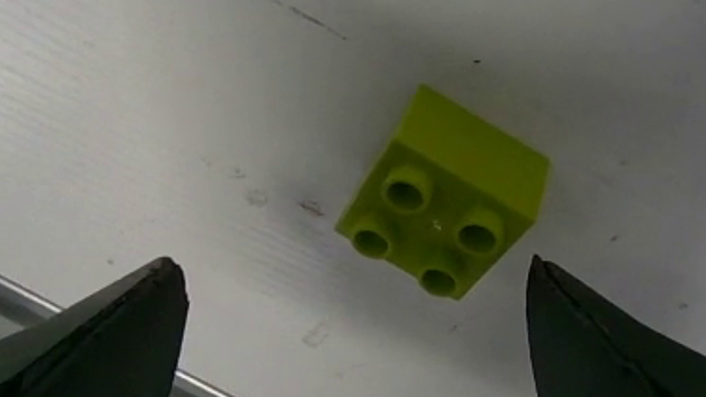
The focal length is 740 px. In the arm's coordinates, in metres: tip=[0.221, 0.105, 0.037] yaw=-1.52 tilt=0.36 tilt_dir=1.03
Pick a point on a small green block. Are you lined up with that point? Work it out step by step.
Small green block: pixel (451, 191)
Where the gripper would land: (365, 255)
Offset right in the picture: about 0.016 m
Offset up in the picture: about 0.018 m
Picture right, in the arm's axes = (cos(yaw), sin(yaw)) = (cos(-1.52), sin(-1.52)) = (0.051, -0.999)
Picture up, in the arm's axes = (-sin(yaw), cos(yaw)) = (0.999, 0.051)
Move = offset right * picture right + offset up * picture up = 0.016 * (0.051, -0.999) + 0.018 * (0.999, 0.051) = (0.019, -0.015) m
Target = tip + move = (0.221, 0.105) + (0.019, -0.015) = (0.240, 0.090) m
Length of the move = sqrt(0.019^2 + (-0.015)^2) = 0.024 m
Lined up (within 0.02 m)? 0.024 >= 0.02, so no
